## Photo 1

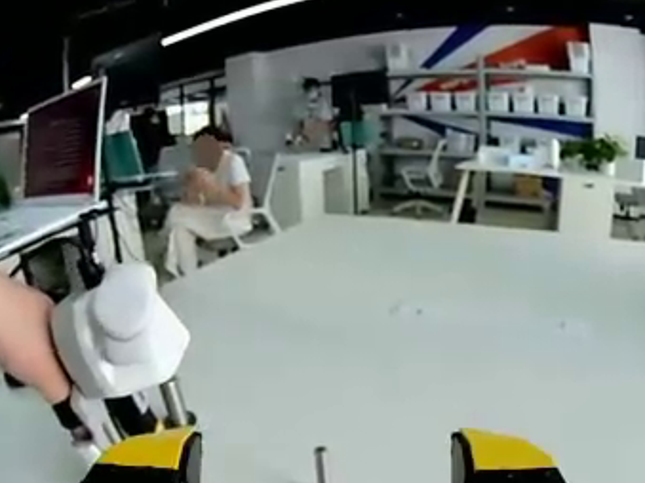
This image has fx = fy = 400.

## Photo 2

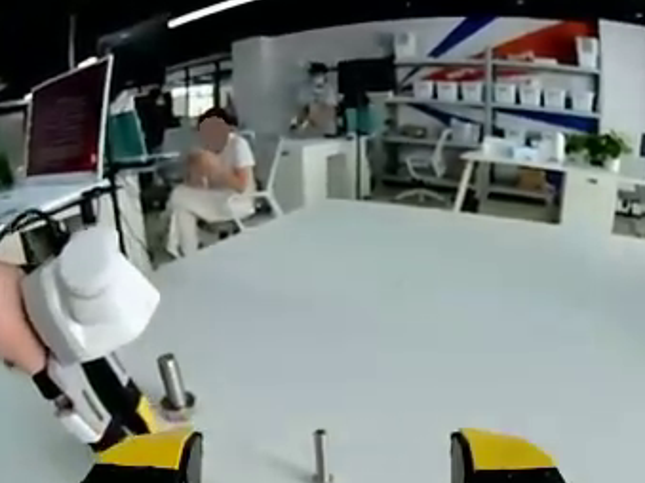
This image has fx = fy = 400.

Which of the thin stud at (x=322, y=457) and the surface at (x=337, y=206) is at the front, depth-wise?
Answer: thin stud at (x=322, y=457)
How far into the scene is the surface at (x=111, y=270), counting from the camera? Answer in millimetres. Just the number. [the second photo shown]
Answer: 204
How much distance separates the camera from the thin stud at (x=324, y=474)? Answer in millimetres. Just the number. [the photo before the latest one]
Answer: 267
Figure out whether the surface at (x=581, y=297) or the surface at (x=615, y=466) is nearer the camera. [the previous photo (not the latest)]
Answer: surface at (x=615, y=466)
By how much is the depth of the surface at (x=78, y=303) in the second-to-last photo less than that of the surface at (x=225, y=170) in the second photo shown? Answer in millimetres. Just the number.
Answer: 2337
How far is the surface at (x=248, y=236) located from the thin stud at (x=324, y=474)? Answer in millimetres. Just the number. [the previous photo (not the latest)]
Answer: 2450
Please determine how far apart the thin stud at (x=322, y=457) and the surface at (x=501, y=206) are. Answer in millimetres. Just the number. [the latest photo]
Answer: 4569
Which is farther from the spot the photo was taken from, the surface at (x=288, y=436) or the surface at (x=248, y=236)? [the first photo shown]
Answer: surface at (x=248, y=236)
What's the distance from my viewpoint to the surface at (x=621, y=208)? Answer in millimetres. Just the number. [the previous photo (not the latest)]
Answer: 3593
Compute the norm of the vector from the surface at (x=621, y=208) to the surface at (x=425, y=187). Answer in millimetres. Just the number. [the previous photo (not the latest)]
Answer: 2441
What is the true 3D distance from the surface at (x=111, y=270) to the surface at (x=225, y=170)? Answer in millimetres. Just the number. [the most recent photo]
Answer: 2445
